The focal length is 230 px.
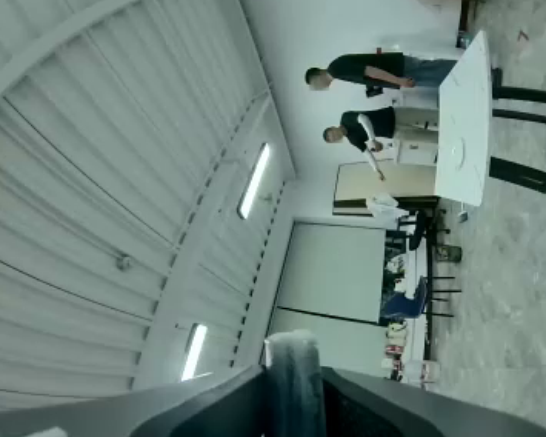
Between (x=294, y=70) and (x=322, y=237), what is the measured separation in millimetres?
2976

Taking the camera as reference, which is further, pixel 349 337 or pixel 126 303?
pixel 349 337

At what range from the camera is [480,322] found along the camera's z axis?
1.546 metres

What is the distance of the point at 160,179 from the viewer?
6.907 feet

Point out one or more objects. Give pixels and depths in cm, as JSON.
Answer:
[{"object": "worktop", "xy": [468, 120], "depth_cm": 84.0}]

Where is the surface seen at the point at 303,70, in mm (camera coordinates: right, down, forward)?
(417, -2253, 3290)

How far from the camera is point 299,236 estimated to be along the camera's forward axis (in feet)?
15.468

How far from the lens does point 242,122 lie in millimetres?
3340

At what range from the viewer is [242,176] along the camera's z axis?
3455 mm

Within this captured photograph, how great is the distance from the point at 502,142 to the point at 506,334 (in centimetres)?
166.1

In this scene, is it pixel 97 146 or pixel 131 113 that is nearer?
pixel 97 146

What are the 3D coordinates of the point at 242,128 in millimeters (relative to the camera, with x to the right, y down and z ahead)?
(-438, -1263, 3248)

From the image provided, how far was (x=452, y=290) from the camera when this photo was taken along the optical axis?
7.701ft

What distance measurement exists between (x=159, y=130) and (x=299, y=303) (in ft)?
11.060

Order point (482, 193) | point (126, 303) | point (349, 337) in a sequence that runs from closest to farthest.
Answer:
point (482, 193) → point (126, 303) → point (349, 337)

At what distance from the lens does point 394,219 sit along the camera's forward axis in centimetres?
349.0

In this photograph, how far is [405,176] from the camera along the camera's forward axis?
3.771 metres

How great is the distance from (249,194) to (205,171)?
0.588 meters
